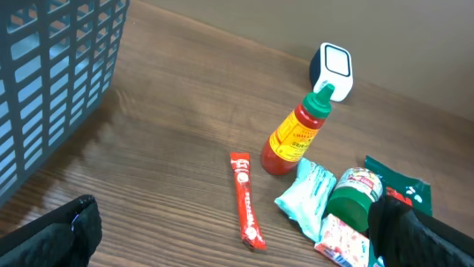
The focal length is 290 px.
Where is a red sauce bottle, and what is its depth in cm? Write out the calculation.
Location: (289, 140)
Edges: (286, 119), (313, 137)
Size in the image = √((313 - 286)² + (137 - 119)²) = 32 px
Actual size ≈ 4.8 cm
Depth = focal length × actual size / size in the image = 290 × 4.8 / 32 = 43.5 cm
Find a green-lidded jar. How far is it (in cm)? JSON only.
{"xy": [358, 188], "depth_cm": 44.6}
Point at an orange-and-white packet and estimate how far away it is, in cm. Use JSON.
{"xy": [342, 245], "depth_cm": 40.5}
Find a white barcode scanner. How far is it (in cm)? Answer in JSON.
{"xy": [331, 63], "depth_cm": 69.9}
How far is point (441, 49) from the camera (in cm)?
78.1
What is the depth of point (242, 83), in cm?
63.8
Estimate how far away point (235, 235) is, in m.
0.389
